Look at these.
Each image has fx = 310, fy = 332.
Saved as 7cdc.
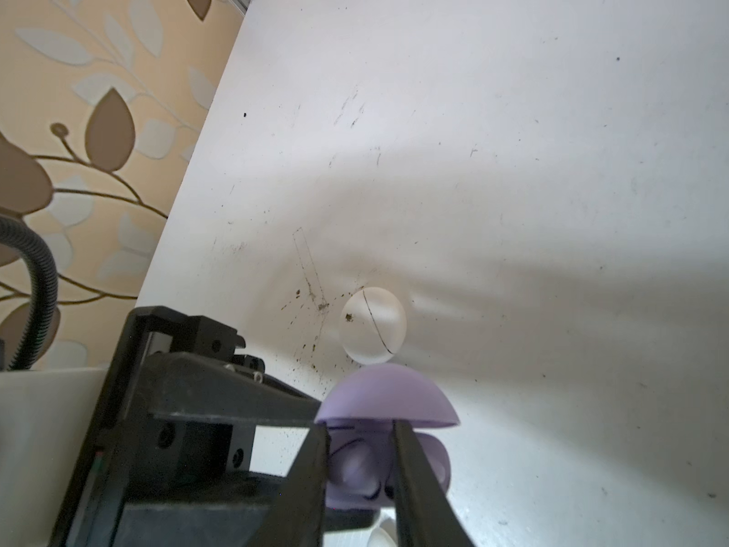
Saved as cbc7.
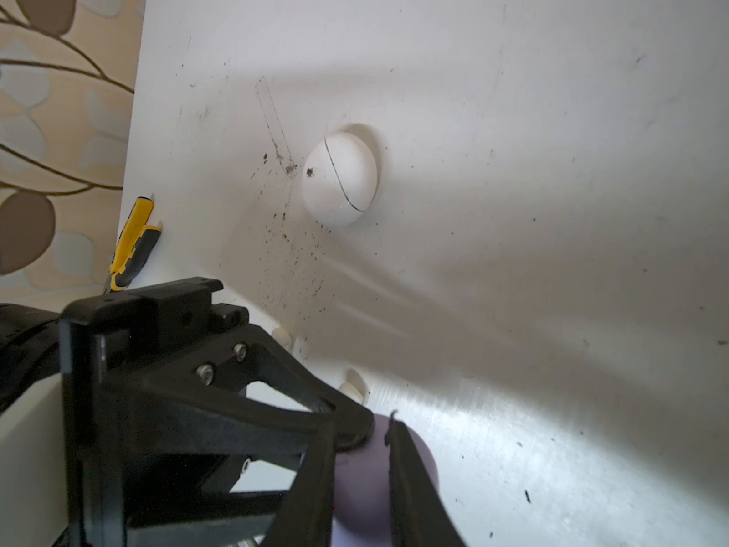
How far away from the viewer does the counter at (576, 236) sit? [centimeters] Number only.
12.1
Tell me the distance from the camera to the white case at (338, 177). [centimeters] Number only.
16.4
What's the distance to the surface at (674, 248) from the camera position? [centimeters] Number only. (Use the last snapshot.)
10.5
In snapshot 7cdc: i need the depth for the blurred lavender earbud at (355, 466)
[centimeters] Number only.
9.2
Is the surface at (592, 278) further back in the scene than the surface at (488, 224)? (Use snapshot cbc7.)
no
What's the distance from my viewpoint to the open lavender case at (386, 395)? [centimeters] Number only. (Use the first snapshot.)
9.6
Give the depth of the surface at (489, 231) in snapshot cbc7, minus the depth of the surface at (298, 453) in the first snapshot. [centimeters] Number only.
6.2
